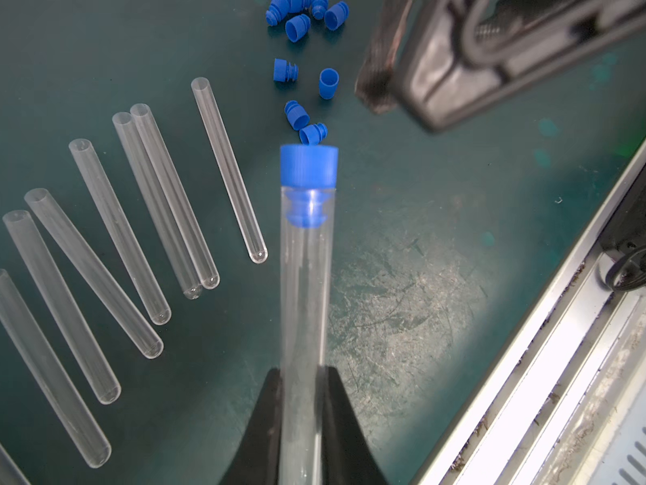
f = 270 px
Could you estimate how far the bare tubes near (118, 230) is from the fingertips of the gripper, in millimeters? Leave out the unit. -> 187
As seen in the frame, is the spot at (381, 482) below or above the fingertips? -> below
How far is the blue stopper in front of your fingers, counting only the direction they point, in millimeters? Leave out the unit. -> 10
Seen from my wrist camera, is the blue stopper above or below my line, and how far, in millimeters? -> up: 71
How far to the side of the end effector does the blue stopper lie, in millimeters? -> right: 2
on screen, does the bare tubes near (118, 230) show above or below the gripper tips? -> above
